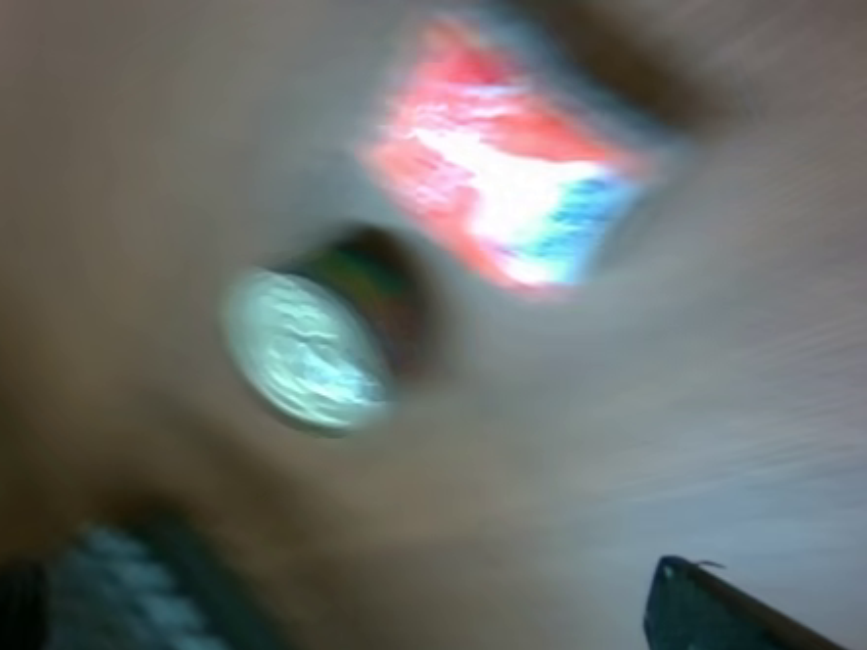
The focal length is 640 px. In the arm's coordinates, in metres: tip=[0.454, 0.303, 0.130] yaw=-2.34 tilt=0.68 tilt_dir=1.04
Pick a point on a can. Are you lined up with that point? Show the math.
Can: at (325, 312)
Going straight down, the gripper lands at: (644, 266)
Offset right in the picture ≈ -0.097 m
Offset up in the picture ≈ -0.035 m
Picture right, in the arm's axes = (cos(yaw), sin(yaw)) = (cos(-2.34), sin(-2.34)) = (-0.696, -0.718)
Picture up, in the arm's axes = (-sin(yaw), cos(yaw)) = (0.718, -0.696)
Move = offset right · picture right + offset up · picture up = -0.097 · (-0.696, -0.718) + (-0.035) · (0.718, -0.696) = (0.042, 0.094) m
New position = tip + move = (0.454, 0.303) + (0.042, 0.094) = (0.496, 0.397) m
Length of the move = √(0.042² + 0.094²) = 0.103 m
Lined up (within 0.02 m)? 0.103 ≥ 0.02, so no
